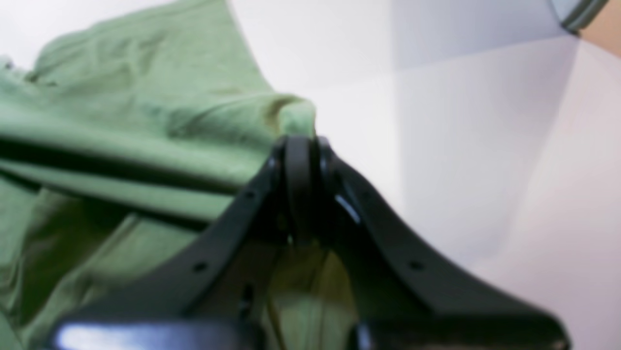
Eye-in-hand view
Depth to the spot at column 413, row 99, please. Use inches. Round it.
9 in
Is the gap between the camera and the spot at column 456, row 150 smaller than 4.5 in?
nope
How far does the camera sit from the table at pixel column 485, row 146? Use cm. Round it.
21 cm
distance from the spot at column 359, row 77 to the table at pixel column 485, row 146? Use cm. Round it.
11 cm
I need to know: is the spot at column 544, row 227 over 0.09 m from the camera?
yep
